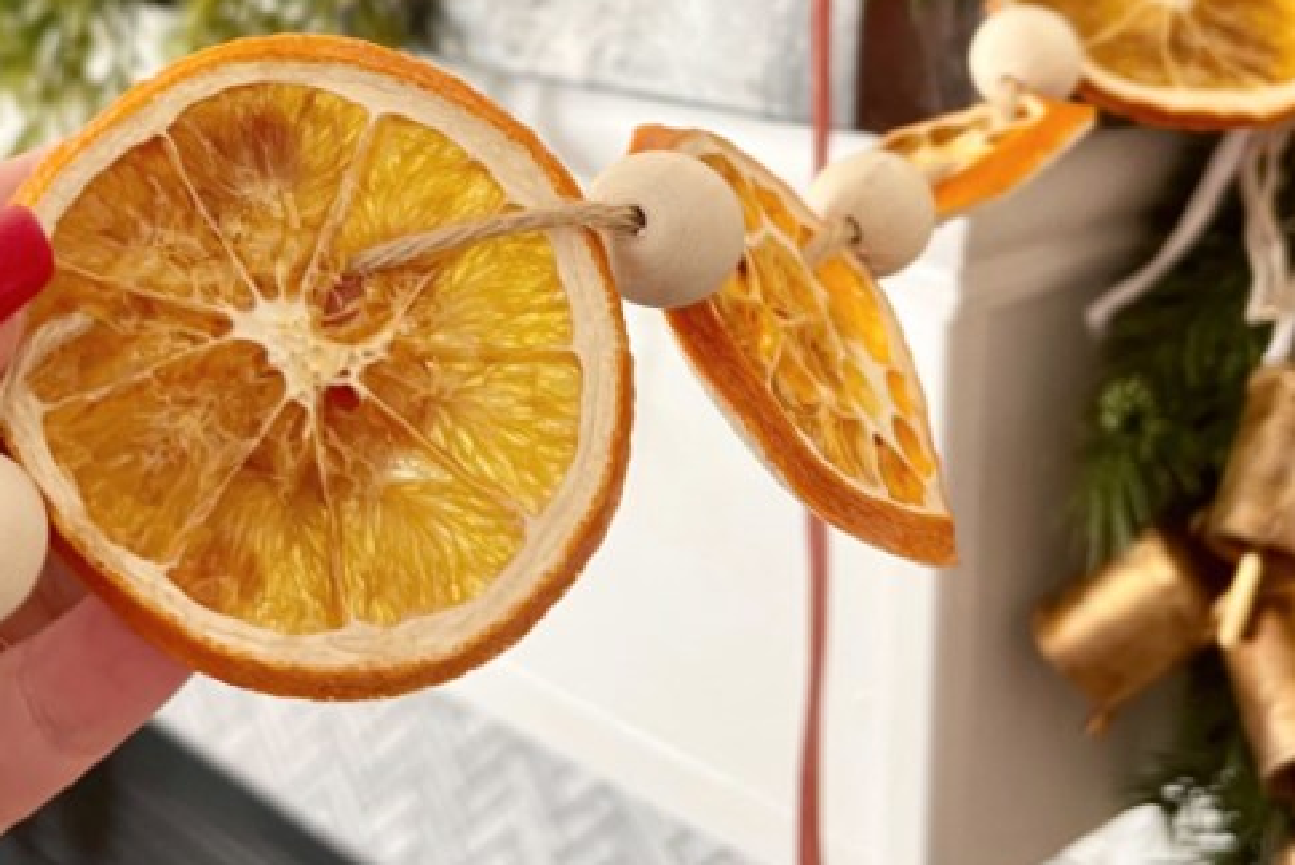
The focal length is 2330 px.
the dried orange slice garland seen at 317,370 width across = 67 millimetres
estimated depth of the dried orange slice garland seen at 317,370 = 257 millimetres
